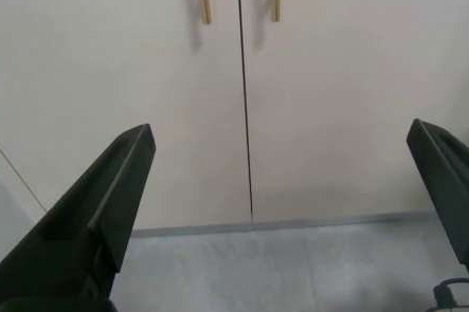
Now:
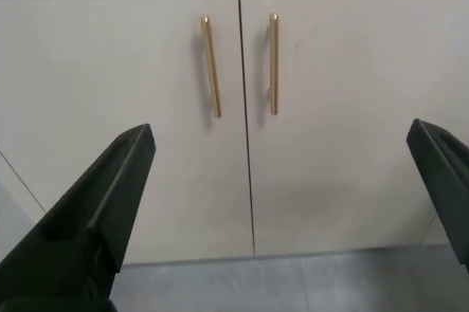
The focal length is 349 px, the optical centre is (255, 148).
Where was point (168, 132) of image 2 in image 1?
[149, 53]
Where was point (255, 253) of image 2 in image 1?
[254, 220]
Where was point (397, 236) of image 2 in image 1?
[412, 199]
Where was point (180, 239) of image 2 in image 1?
[168, 200]
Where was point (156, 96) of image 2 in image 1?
[131, 1]
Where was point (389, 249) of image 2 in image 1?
[401, 219]
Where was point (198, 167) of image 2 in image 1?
[185, 103]
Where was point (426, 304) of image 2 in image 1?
[444, 276]
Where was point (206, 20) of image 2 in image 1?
out of view
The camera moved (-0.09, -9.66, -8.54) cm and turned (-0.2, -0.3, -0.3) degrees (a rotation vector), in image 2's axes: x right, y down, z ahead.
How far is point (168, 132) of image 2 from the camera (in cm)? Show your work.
Same point in image 1: (149, 53)
Lens distortion: small
With the camera's turn undone = (149, 53) rotated by (0.2, 0.3, 0.3) degrees = (151, 51)
Parallax in y = 51 - 132 = -81 px
Pixels from centre = 51 - 148 = -97 px
Depth = (focal length * move down - pixels from centre * move ahead) / parallax = (349 * (-9.66) - (-97) * (-8.54)) / (-81) = (-3371.34 - 828.38) / (-81) = -4199.72 / (-81) = 51.8 cm
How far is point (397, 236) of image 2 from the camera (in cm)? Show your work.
Same point in image 1: (412, 199)
Lens distortion: small
With the camera's turn undone = (412, 199) rotated by (0.2, 0.3, 0.3) degrees = (414, 199)
Parallax in y = 199 - 236 = -37 px
Pixels from centre = 199 - 148 = 51 px
Depth = (focal length * move down - pixels from centre * move ahead) / parallax = (349 * (-9.66) - 51 * (-8.54)) / (-37) = (-3371.34 - (-435.54)) / (-37) = -2935.8 / (-37) = 79.3 cm
